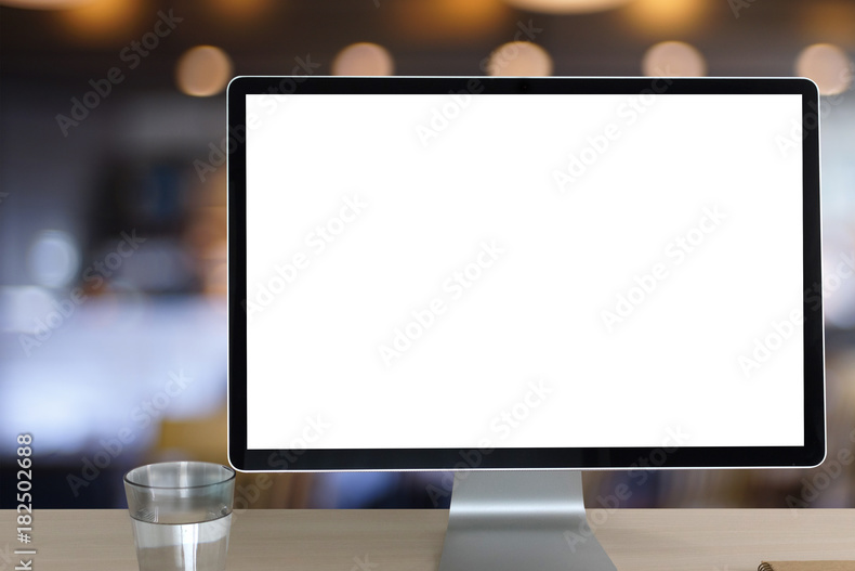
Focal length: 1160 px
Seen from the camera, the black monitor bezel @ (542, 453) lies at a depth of 115.5 cm.
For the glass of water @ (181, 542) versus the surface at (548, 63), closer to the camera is the glass of water @ (181, 542).
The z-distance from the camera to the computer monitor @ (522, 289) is 115.0 cm.
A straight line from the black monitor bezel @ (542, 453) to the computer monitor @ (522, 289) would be 16.4 cm long.
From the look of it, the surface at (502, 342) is 115.2 cm from the camera.
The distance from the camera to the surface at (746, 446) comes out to 116.1 cm.
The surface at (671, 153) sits 115.3 cm from the camera.
